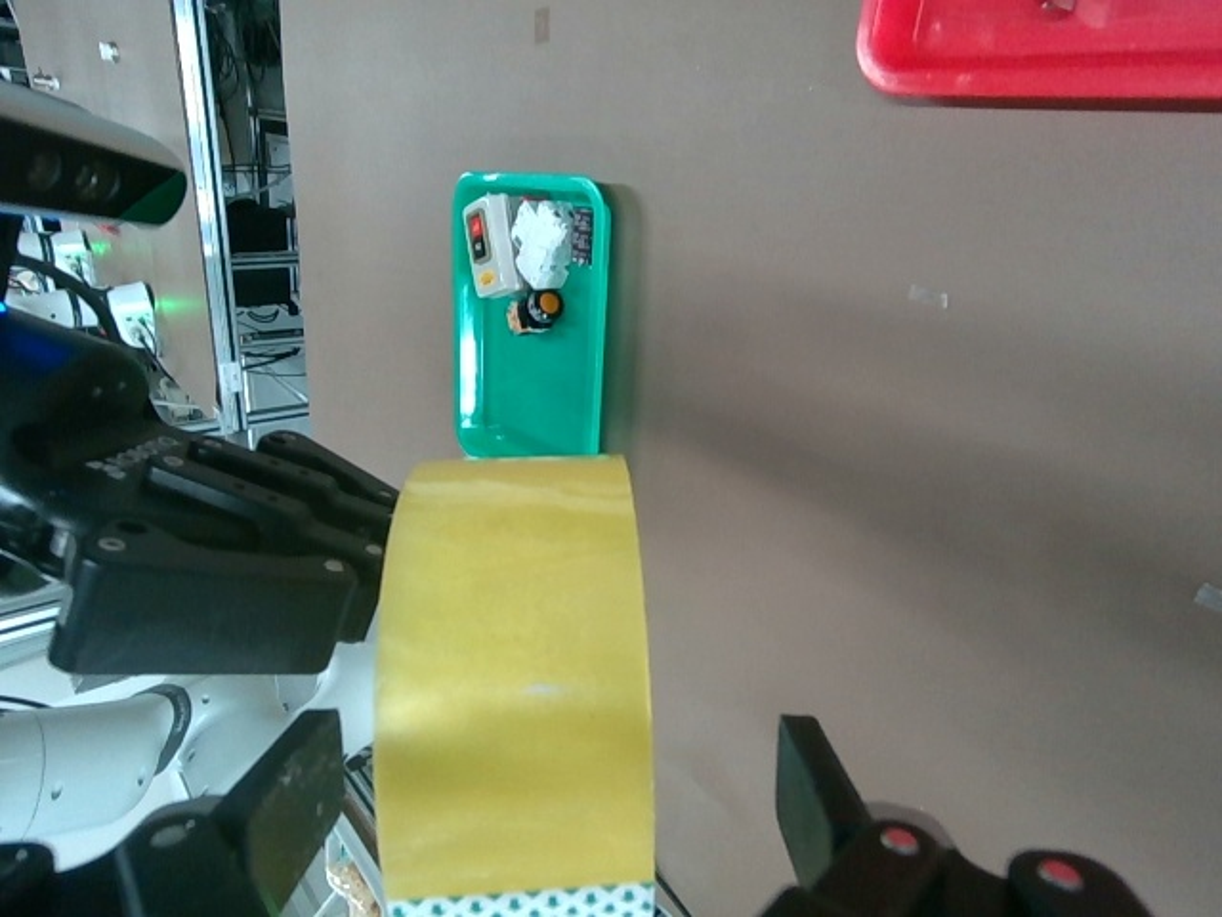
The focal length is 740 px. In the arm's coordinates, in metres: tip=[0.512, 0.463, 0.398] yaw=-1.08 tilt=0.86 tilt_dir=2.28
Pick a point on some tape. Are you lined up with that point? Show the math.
Tape: pixel (512, 669)
Where the gripper would land if lowered vertically: (567, 730)
Error right in the picture ≈ 0.000 m
Error up in the picture ≈ 0.021 m
Picture right, in the arm's axes = (cos(yaw), sin(yaw)) = (cos(-1.08), sin(-1.08)) = (0.471, -0.882)
Picture up, in the arm's axes = (-sin(yaw), cos(yaw)) = (0.882, 0.471)
Move = error right × picture right + error up × picture up = 0.000 × (0.471, -0.882) + 0.021 × (0.882, 0.471) = (0.019, 0.010) m
New position = tip + move = (0.512, 0.463) + (0.019, 0.010) = (0.531, 0.473) m
Distance to move = √(0.019² + 0.010²) = 0.021 m
Lined up (within 0.02 m)? 0.021 ≥ 0.02, so no
